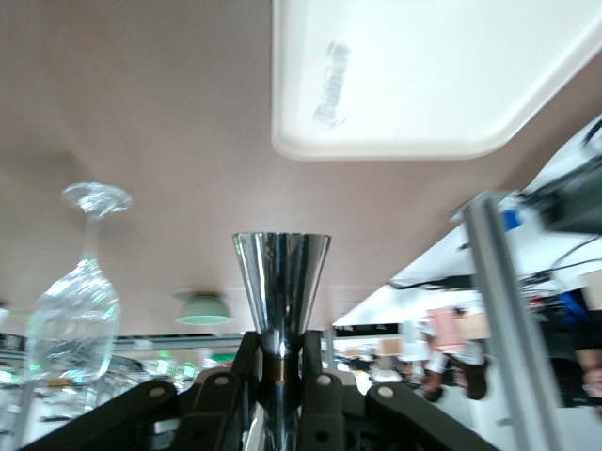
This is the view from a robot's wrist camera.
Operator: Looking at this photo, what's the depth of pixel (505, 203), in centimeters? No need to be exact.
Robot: 49 centimeters
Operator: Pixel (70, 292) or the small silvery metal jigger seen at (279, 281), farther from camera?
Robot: pixel (70, 292)
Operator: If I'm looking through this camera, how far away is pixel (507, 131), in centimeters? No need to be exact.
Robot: 33 centimeters
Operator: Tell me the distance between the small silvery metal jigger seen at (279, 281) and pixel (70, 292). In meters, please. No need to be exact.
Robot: 0.32 meters
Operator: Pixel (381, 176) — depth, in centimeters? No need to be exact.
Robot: 41 centimeters
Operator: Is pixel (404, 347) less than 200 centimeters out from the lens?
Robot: yep
